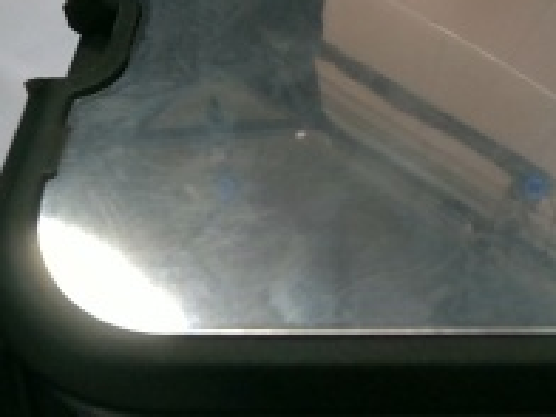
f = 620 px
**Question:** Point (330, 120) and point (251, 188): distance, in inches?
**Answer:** 0.6 in

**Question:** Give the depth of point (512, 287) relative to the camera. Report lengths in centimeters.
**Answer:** 6.6 cm

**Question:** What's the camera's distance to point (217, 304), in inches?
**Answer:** 2.6 in

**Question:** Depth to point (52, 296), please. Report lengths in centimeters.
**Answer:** 6.7 cm

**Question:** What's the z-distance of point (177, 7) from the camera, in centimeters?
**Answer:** 9.1 cm

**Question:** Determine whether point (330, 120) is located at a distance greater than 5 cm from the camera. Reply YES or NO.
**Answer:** YES

